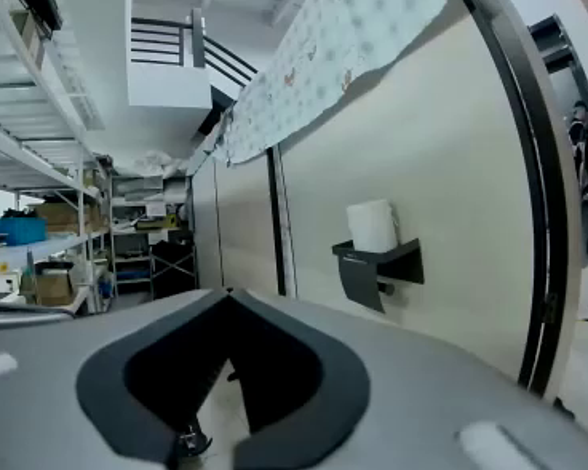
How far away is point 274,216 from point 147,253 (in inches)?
109.09

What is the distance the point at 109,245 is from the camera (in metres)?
2.722

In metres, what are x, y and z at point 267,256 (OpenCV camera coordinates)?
(-0.125, 0.107, 1.194)

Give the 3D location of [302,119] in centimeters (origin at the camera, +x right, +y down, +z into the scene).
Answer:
(4.1, -37.9, 74.6)

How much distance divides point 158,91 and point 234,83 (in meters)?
1.134

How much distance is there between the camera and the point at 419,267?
19.83 inches

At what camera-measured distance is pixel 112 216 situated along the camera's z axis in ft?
9.018

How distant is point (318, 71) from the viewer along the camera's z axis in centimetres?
62.1

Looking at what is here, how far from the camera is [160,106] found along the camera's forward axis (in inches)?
85.42

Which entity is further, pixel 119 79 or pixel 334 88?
pixel 119 79

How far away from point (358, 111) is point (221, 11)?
5.030 metres

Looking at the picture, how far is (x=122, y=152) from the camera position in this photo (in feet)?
8.919

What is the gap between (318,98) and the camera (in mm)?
650

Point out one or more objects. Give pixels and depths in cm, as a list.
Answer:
- roll [371,226]: 51.8 cm

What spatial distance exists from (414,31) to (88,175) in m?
2.979

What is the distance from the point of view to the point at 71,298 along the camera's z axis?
3.676ft

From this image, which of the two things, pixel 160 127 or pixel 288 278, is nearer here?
pixel 288 278

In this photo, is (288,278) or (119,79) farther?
(119,79)
